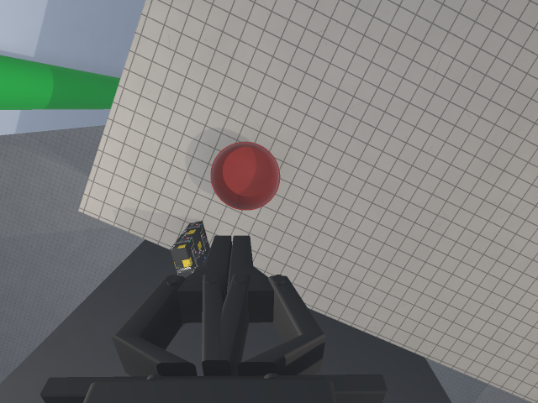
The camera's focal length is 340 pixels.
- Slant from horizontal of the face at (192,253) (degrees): 89 degrees
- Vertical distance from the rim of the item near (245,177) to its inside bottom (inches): 1.5 in
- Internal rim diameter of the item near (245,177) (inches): 3.8 in
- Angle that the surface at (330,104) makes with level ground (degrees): 0 degrees
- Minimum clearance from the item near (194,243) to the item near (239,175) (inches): 2.4 in
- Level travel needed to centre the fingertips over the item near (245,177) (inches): 1.5 in
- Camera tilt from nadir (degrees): 16 degrees
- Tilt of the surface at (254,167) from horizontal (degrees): 0 degrees
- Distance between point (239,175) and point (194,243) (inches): 4.9 in
